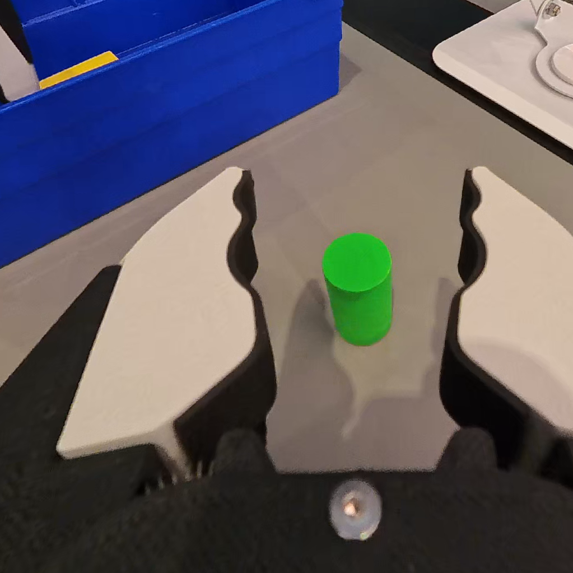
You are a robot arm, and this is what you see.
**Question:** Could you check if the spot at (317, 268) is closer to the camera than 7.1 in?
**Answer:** Nope.

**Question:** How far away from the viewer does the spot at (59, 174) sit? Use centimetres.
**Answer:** 27.8 cm.

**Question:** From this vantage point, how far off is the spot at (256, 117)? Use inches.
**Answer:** 12.6 in.

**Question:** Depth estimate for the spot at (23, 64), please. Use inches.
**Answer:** 11.4 in.

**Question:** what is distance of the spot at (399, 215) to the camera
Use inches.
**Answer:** 11.0 in.

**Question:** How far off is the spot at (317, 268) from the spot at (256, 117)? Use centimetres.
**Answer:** 12.9 cm.

